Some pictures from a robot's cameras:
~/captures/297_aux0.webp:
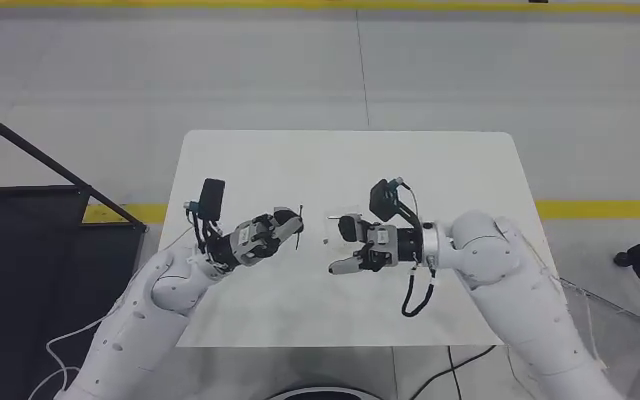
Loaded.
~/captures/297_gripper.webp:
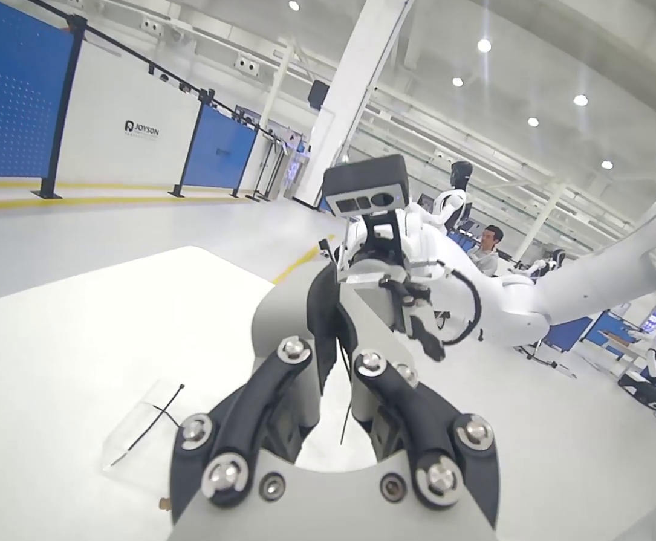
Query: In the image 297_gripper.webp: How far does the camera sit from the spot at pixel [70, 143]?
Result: 2.05 metres
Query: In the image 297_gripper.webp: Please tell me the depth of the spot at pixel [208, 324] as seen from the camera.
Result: 0.52 metres
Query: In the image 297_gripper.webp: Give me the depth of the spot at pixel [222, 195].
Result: 4.22 metres
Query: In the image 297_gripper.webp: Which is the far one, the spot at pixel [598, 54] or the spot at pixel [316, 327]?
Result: the spot at pixel [598, 54]
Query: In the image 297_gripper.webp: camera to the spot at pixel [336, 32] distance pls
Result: 4.41 metres
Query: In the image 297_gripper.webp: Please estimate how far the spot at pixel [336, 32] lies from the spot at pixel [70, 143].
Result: 4.10 metres
